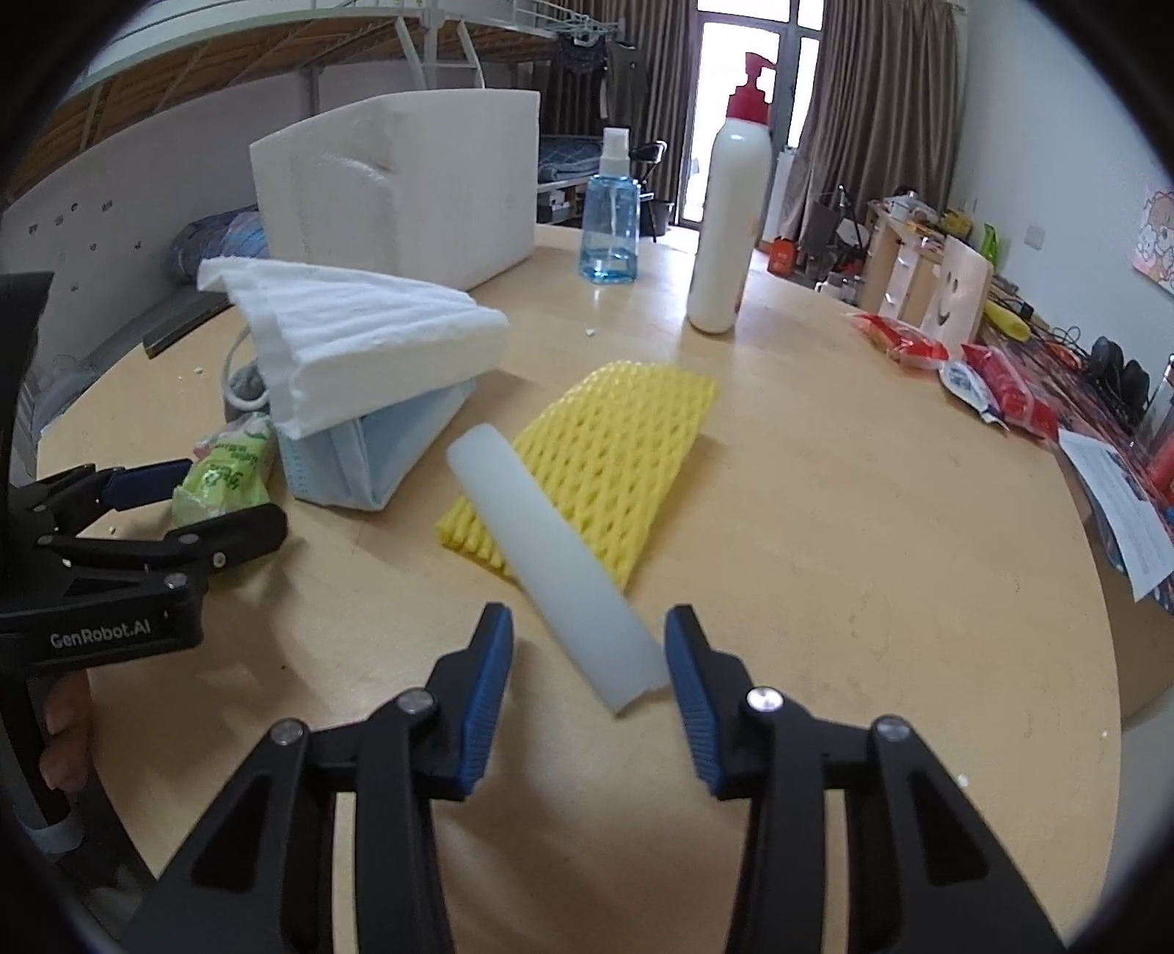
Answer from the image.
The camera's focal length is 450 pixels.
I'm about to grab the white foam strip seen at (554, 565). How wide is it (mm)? 23
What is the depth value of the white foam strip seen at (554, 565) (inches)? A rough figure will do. 5
